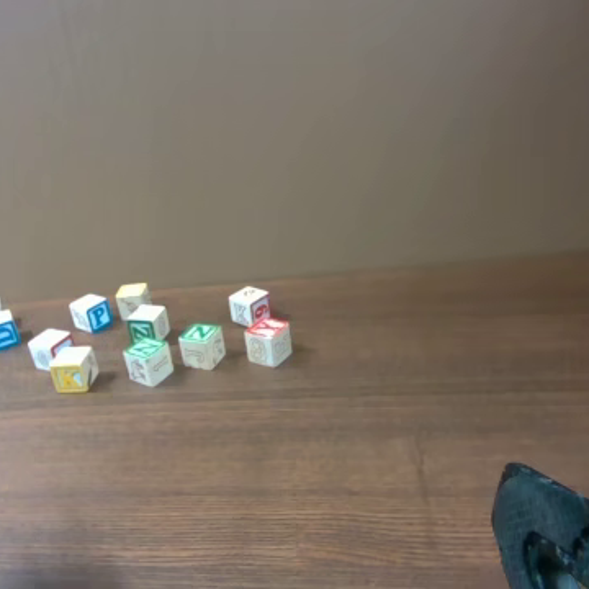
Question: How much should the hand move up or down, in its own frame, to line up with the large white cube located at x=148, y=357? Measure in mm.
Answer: The gripper should go 169mm down.

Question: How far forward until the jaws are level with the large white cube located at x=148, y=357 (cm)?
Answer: That'd be 32.1cm.

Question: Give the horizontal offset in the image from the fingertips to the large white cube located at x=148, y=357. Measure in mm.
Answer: 80mm to the left, roughly.

